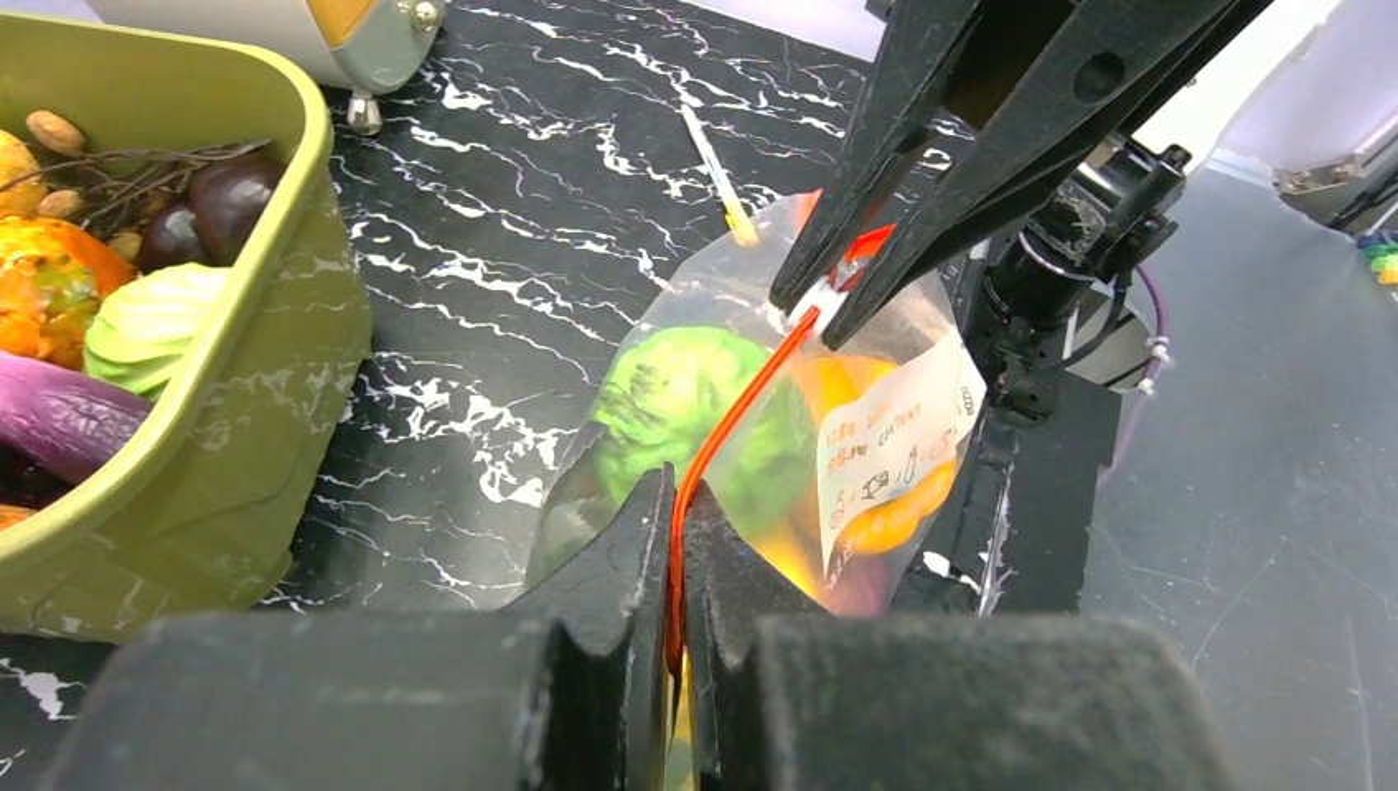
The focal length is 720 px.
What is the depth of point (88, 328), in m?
0.342
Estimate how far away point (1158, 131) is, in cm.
38.9
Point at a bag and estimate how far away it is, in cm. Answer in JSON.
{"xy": [831, 468], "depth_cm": 21.7}
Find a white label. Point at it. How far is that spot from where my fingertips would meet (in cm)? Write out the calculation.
Where the fingertips would meet: at (676, 492), depth ≈ 14.9 cm
White label: at (891, 435), depth ≈ 22.0 cm
Ahead = object depth − fingertip depth = 22.0 − 14.9 = 7.1 cm
Right of the fingertips ≈ 6.5 cm
Down from the fingertips ≈ -0.8 cm
Total distance = √(ahead² + right² + down²) = √(7.1² + 6.5² + (-0.8)²) = 9.7 cm
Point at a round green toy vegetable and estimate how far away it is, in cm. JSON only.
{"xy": [147, 322], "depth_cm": 31.5}
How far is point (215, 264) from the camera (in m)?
0.366
